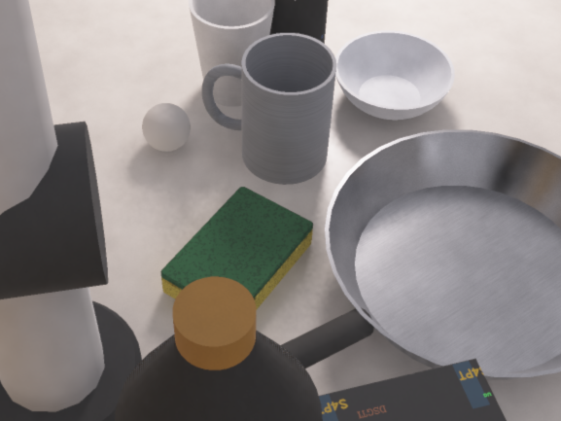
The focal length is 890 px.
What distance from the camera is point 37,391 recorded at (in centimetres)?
57.2

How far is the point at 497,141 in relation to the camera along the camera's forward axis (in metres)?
0.764

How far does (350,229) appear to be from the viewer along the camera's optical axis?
0.725 metres

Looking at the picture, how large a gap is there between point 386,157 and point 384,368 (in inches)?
7.22

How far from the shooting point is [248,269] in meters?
0.685

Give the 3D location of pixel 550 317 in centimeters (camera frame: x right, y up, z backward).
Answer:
(20.7, -8.2, -69.3)

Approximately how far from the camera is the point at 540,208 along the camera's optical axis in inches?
30.01

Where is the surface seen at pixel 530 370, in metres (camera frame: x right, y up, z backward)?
(0.177, -0.114, -0.639)

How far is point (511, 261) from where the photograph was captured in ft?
2.386

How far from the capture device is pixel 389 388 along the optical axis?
1.580 feet

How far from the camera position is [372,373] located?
2.165 ft

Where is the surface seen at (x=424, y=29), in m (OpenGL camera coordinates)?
(0.148, 0.186, -0.925)

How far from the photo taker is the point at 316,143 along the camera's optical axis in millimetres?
754
